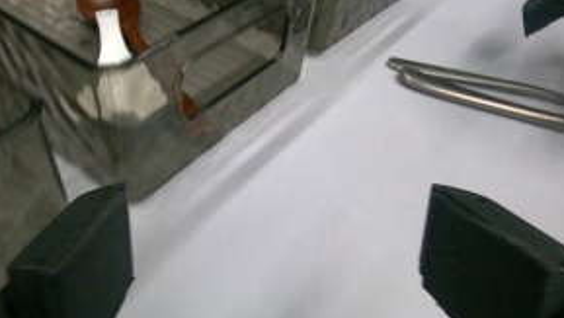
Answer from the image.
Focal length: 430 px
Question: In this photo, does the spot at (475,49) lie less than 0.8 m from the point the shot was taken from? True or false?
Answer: true

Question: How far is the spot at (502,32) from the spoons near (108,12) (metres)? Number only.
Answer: 0.310

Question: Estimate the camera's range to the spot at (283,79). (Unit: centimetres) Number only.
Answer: 26.3

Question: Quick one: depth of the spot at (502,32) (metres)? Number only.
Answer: 0.372

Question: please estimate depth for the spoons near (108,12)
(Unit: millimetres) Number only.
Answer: 276

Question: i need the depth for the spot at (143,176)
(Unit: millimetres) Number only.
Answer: 189

